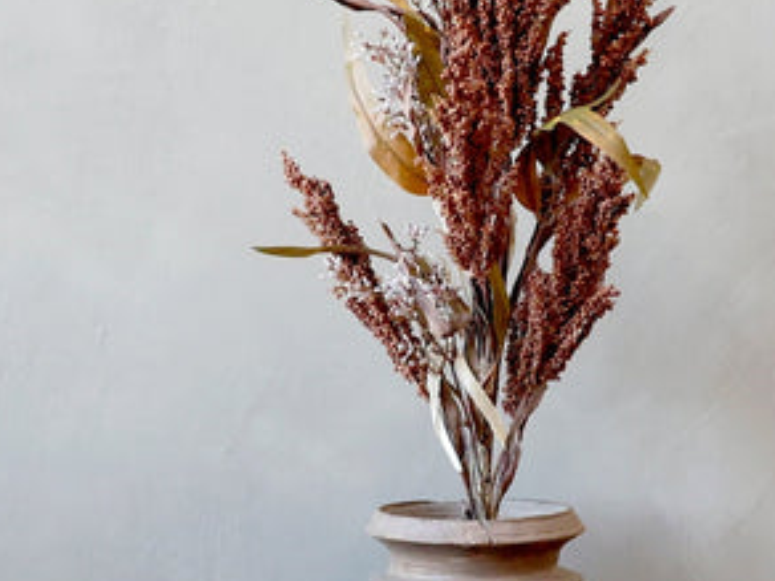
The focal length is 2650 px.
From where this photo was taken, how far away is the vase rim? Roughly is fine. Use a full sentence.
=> From where the picture was taken, the vase rim is about 1.7 m away.
